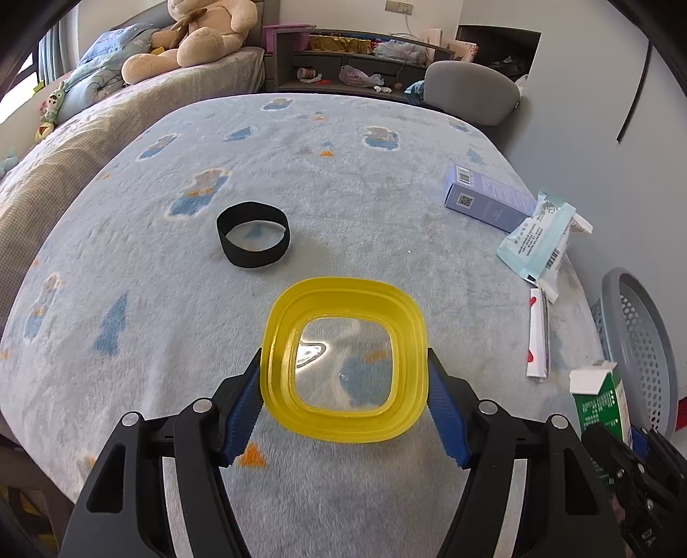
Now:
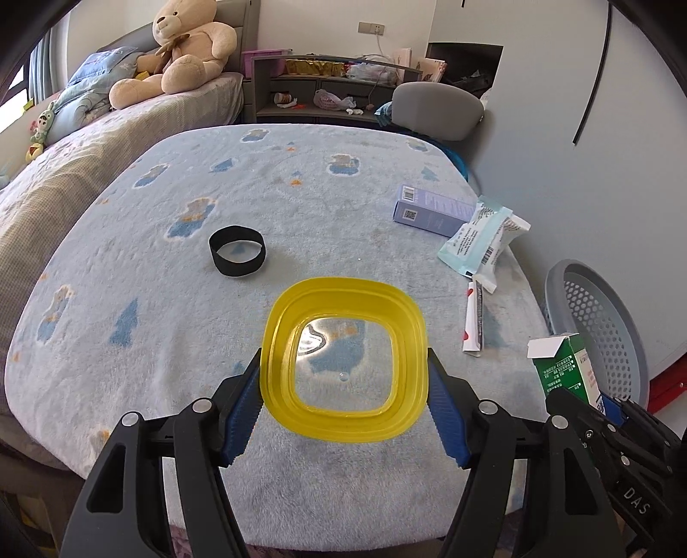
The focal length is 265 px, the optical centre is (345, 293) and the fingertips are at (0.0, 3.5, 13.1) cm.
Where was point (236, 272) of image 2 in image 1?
[251, 262]
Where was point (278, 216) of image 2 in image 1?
[305, 192]
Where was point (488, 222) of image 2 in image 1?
[554, 219]
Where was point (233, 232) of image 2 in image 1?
[249, 210]
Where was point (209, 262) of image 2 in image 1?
[216, 247]
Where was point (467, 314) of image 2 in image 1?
[531, 330]
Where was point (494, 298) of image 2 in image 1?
[555, 310]
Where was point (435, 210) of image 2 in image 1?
[494, 198]
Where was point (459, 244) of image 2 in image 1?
[521, 242]
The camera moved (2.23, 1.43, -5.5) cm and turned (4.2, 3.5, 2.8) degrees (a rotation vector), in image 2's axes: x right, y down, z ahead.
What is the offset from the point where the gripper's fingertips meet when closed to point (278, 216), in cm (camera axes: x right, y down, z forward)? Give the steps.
Same point in image 1: (305, 192)
Lens distortion: small
Corrected for the turn = (305, 192) rotated by (-4.2, -3.5, -2.8) degrees = (285, 215)
Disparity in x = 285 - 278 = 7 px, too small to triangulate
Depth by eye ~ 29.3 cm
Right of the camera ~ -7.8 cm
Down from the camera ~ -9.0 cm
From the fingertips = (right, down, depth) - fingertips = (-7.8, -9.0, 29.3) - (0.0, 3.5, 13.1) = (-7.8, -12.5, 16.2) cm
Between the fingers? no
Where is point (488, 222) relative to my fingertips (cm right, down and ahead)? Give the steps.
Same point in image 1: (554, 219)
Lens distortion: too large to triangulate
Depth by eye ~ 25.4 cm
Right of the camera ~ 15.9 cm
Down from the camera ~ -7.8 cm
From the fingertips = (right, down, depth) - fingertips = (15.9, -7.8, 25.4) - (0.0, 3.5, 13.1) = (15.9, -11.3, 12.3) cm
Between the fingers? no
